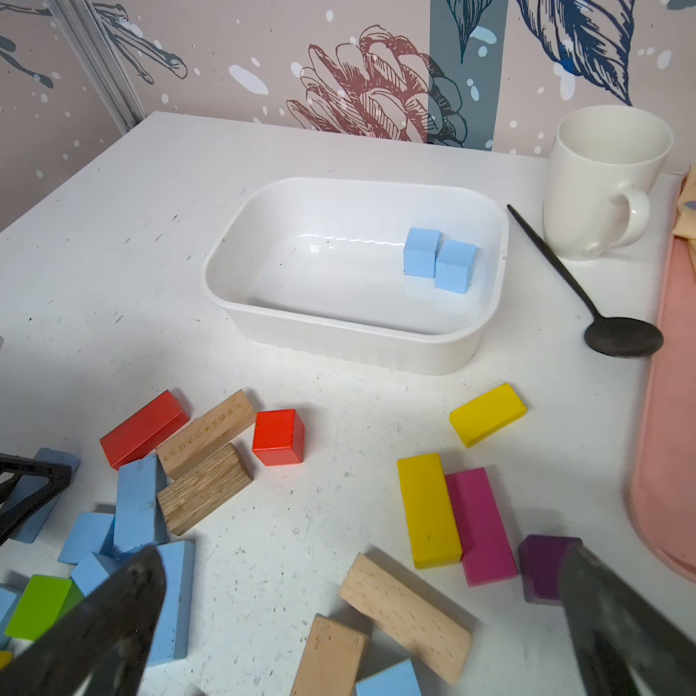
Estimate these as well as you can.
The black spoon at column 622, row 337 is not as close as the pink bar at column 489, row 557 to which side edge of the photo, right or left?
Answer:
Left
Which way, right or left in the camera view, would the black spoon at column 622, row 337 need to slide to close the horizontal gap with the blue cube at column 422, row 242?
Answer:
Left
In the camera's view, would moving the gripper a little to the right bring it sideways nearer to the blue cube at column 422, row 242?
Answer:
Yes
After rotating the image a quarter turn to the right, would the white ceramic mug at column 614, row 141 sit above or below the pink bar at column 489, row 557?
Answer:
Below
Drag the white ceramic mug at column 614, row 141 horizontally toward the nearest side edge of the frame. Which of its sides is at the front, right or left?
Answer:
Right
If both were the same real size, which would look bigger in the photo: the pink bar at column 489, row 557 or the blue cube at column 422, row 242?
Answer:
The pink bar
